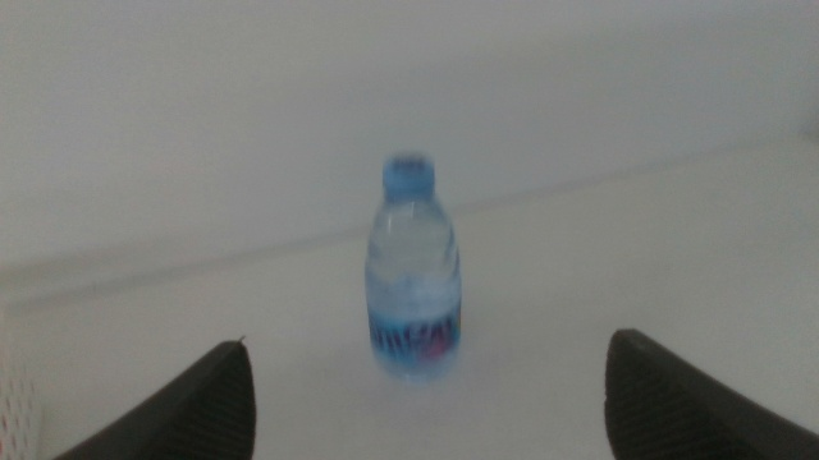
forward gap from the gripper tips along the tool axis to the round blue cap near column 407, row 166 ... 0.236 m.
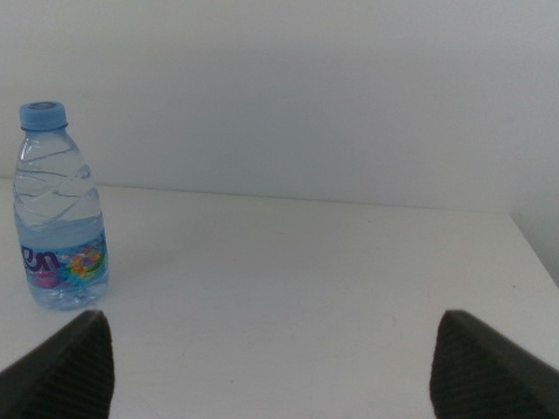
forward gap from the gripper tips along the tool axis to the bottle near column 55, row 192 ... 0.274 m.
